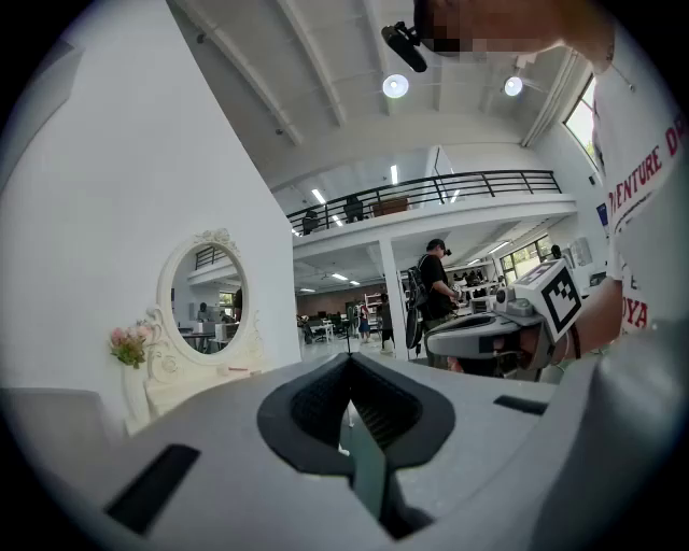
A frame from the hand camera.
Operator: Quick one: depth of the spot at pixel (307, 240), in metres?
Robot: ~3.623m
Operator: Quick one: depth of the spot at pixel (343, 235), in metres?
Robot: ~3.441m
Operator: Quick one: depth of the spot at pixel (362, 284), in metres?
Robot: ~6.571m
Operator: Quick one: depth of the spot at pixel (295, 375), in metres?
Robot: ~0.073m
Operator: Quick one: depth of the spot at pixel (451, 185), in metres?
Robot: ~3.067m
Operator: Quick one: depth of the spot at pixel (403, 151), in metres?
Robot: ~3.714m
